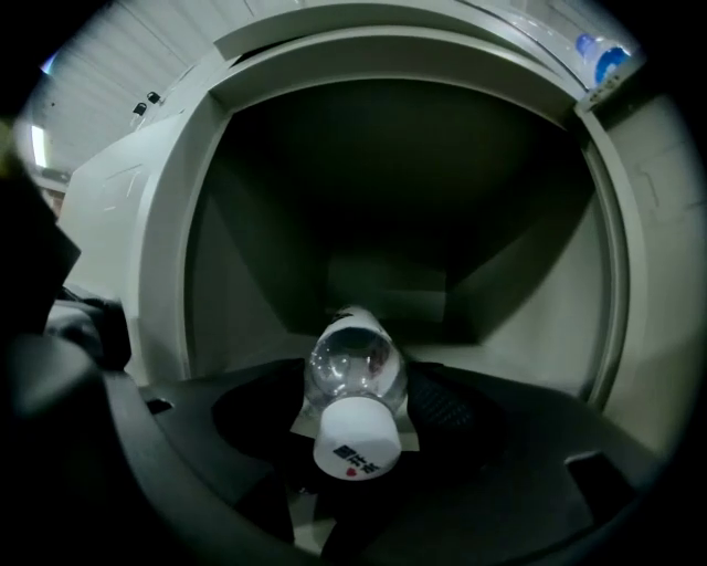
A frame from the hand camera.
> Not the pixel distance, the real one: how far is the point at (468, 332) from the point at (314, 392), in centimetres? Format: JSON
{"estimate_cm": 30.5}
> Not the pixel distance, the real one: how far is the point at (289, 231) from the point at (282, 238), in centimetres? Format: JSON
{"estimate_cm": 2.5}
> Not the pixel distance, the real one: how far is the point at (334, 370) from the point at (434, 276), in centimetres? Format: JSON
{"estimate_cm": 39.8}
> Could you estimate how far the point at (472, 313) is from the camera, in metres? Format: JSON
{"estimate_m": 0.266}
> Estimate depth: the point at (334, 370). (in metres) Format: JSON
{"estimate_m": 0.086}
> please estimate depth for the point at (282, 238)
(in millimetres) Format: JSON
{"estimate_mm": 217}
